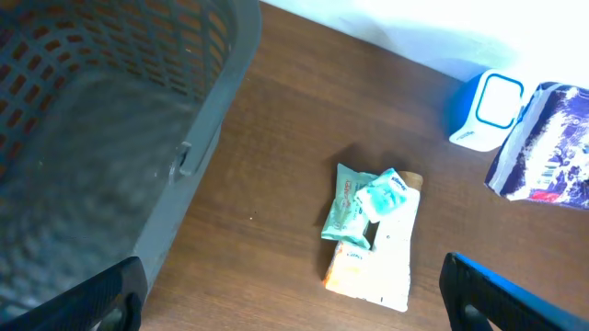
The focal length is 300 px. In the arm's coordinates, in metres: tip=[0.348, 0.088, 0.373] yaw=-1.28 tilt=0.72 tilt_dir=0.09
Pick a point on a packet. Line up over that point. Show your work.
Packet: pixel (346, 223)
Where the gripper would land: (250, 247)
Gap right in the image ≈ 0.144 m
Gap up in the image ≈ 0.037 m
Image right, in the arm's axes = (cos(yaw), sin(yaw)) = (cos(-1.28), sin(-1.28)) = (0.287, -0.958)
Image up, in the arm's axes = (-sin(yaw), cos(yaw)) = (0.958, 0.287)
Move = gap right × image right + gap up × image up = 0.144 × (0.287, -0.958) + 0.037 × (0.958, 0.287) = (0.077, -0.127) m
New position = tip + move = (0.348, 0.088) + (0.077, -0.127) = (0.425, -0.039) m
Distance to move = √(0.077² + (-0.127)²) = 0.149 m
Already lined up (within 0.02 m)? 0.149 ≥ 0.02, so no
